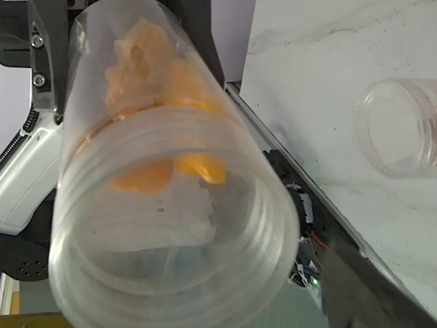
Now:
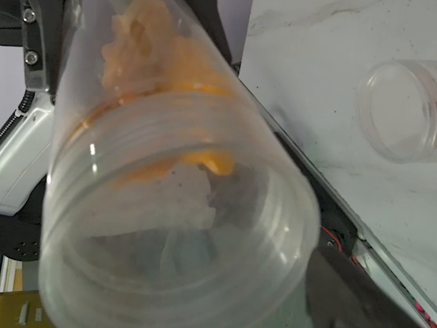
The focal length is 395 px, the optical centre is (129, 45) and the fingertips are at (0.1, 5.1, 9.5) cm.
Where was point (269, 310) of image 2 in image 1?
[260, 308]
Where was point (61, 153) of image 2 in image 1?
[68, 163]
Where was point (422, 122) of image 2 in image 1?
[417, 139]
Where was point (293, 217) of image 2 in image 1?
[276, 219]
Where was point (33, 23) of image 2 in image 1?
[41, 48]
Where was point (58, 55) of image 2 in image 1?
[65, 78]
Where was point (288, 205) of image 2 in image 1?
[272, 208]
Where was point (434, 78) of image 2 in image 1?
[428, 96]
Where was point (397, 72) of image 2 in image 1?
[392, 90]
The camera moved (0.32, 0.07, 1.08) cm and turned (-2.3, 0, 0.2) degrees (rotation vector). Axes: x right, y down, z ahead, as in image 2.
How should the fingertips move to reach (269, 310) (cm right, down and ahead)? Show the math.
In image 1: (260, 308)
Lens distortion: small
Without the rotation = (260, 308) rotated by (2.3, 0, -0.2) degrees = (258, 285)
Parallax in y = 285 − 310 = -25 px
Pixels from centre = 285 − 45 = 240 px
Depth = (focal length × move down − pixels from centre × move ahead) ÷ parallax = (395 × 0.07 − 240 × 1.08) ÷ (-25) = (27.65 − 259.2) ÷ (-25) = -231.55 ÷ (-25) = 9.3 cm
Right of the camera ≈ 3.3 cm
Down from the camera ≈ 5.8 cm
From the fingertips = (right, down, depth) − fingertips = (3.3, 5.8, 9.3) − (0.1, 5.1, 9.5) = (3.2, 0.7, -0.2) cm
Between the fingers? maybe
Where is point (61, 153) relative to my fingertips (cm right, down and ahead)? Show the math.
In image 1: (68, 163)
Lens distortion: small
Without the rotation = (68, 163) rotated by (2.3, 0, -0.2) degrees = (69, 146)
Parallax in x = 69 − 61 = 8 px, too small to triangulate
Estimated depth ≈ 9.8 cm
Right of the camera ≈ -1.7 cm
Down from the camera ≈ 2.5 cm
From the fingertips = (right, down, depth) − fingertips = (-1.7, 2.5, 9.8) − (0.1, 5.1, 9.5) = (-1.8, -2.6, 0.3) cm
Between the fingers? no
